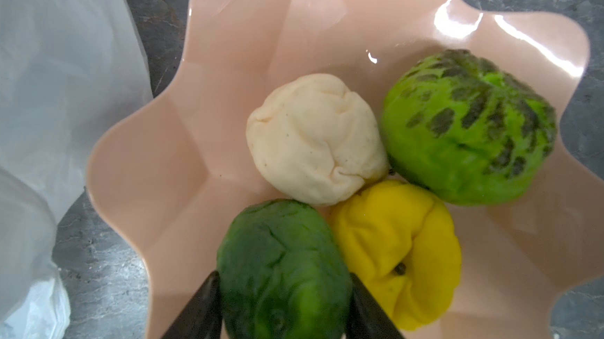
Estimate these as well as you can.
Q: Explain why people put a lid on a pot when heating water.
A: A lid traps heat and steam, so the water boils sooner.
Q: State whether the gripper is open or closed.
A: The gripper is closed around a dark green object.
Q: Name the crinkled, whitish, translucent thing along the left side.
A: Probably a plastic bag or sheet
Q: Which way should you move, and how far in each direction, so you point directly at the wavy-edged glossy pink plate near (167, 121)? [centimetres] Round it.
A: It needs 6 centimeters to the left and 5 centimeters up.
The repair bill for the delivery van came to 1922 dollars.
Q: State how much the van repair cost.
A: 1922 dollars
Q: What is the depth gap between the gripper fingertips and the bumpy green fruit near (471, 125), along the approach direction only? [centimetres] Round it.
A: 3 centimeters more.
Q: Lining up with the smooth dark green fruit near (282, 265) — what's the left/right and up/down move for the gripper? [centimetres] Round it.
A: That's 0 centimeters to the right and 2 centimeters up.
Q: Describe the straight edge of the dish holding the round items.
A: Its edge is wavy, not straight.
